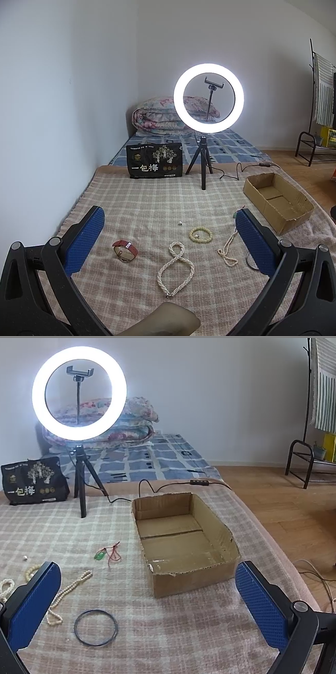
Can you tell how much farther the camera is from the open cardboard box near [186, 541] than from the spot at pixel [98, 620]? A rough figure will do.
177 mm
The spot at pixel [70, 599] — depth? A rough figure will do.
310 mm
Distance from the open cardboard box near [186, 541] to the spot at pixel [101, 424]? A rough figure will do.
360 mm
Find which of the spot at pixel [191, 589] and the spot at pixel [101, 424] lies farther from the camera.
the spot at pixel [101, 424]
